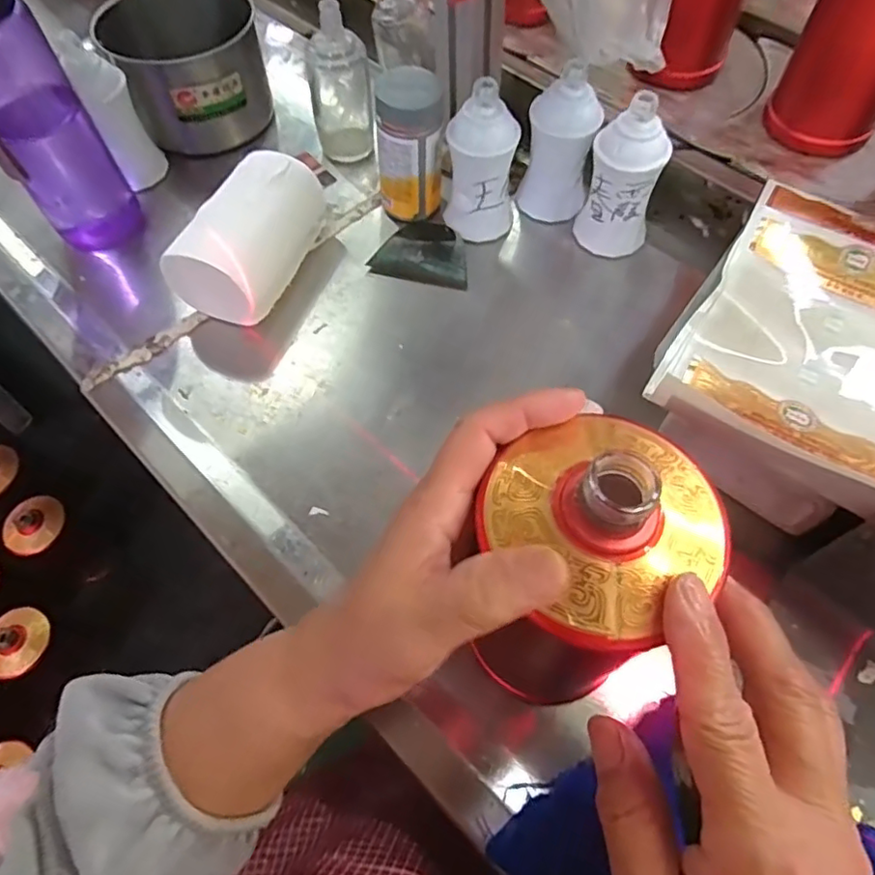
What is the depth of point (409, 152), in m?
0.46
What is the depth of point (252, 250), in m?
0.44
